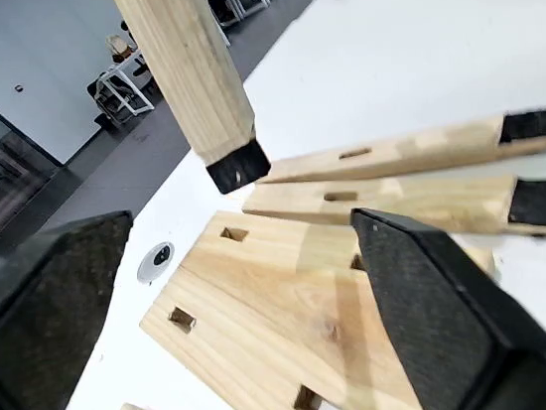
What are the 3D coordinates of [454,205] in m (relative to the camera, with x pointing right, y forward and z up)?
(0.116, 0.198, 0.000)

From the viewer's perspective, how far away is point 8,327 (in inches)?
1.91

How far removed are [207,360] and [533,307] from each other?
7.62 inches

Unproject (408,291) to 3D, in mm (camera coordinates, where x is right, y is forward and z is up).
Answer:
(31, 70, -20)

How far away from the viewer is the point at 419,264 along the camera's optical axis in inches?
2.56

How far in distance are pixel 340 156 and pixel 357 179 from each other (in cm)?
3.2

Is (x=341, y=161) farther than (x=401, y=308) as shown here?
Yes

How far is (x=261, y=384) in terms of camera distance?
0.577 feet

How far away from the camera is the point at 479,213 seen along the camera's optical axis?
187 millimetres

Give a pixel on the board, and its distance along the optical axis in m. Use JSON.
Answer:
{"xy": [274, 329], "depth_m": 0.196}

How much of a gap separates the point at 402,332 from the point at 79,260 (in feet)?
0.259

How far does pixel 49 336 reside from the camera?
0.190ft

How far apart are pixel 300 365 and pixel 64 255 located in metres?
0.149

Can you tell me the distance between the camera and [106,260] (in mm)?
81

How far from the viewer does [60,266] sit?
2.44 inches

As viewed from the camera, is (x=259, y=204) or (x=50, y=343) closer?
(x=50, y=343)

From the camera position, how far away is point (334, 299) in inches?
7.26

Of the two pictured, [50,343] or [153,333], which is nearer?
[50,343]
